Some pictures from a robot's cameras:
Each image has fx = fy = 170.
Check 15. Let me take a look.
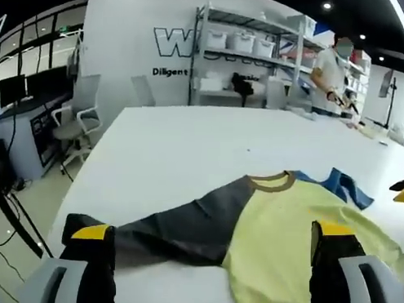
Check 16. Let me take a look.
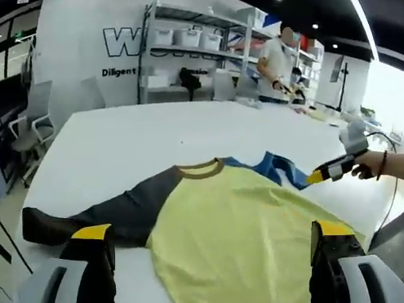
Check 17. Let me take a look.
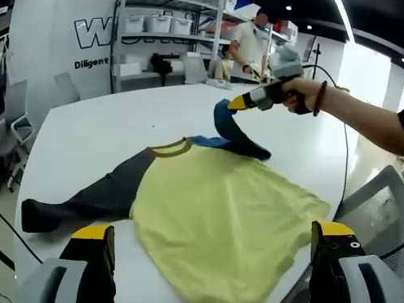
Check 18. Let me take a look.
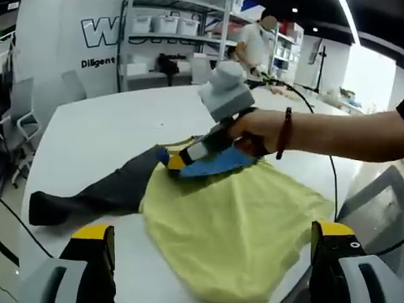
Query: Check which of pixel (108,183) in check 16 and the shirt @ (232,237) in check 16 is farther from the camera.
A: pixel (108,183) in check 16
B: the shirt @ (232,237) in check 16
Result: A: pixel (108,183) in check 16
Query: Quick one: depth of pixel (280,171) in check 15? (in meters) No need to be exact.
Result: 0.4 m
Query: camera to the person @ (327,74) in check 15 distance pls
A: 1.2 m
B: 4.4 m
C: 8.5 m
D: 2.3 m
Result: A: 1.2 m
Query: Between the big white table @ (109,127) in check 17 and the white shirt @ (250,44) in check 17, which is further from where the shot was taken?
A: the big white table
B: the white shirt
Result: B: the white shirt
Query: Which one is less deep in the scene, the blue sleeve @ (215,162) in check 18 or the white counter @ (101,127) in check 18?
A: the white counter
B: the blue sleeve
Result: B: the blue sleeve
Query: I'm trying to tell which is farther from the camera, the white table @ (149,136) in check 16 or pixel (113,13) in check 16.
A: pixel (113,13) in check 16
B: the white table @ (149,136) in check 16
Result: A: pixel (113,13) in check 16
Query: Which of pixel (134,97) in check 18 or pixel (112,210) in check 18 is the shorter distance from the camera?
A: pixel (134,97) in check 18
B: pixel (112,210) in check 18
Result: B: pixel (112,210) in check 18
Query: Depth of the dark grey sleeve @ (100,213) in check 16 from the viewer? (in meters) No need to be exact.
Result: 0.3 m
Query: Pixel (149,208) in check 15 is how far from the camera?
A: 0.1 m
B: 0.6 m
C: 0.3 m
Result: C: 0.3 m
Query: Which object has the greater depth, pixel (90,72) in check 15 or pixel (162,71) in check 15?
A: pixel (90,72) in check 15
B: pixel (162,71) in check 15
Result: B: pixel (162,71) in check 15
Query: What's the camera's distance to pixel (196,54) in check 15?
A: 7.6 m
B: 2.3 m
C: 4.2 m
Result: B: 2.3 m
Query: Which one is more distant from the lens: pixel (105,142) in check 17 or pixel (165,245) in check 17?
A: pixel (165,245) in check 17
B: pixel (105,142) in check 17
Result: B: pixel (105,142) in check 17
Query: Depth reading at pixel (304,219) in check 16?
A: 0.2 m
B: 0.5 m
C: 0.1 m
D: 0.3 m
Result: D: 0.3 m
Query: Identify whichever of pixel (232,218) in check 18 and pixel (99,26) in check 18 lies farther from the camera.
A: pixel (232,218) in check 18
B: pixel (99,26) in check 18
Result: B: pixel (99,26) in check 18
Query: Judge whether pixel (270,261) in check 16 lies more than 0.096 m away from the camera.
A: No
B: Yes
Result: B: Yes
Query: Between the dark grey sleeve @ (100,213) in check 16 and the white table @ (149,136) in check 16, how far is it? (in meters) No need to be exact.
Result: 0.4 m
